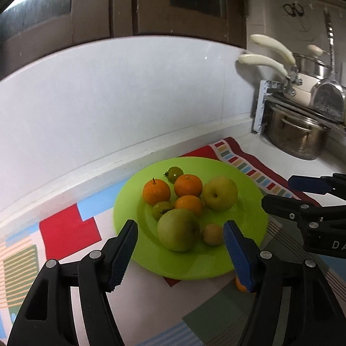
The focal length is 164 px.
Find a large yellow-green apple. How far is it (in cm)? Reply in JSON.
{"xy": [219, 193], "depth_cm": 20.8}
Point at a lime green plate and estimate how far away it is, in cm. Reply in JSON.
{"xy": [249, 210], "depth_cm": 21.9}
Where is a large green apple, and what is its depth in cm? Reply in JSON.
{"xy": [177, 230], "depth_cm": 16.1}
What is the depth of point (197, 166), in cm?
29.8
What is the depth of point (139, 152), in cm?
28.6
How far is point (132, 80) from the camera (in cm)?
21.0
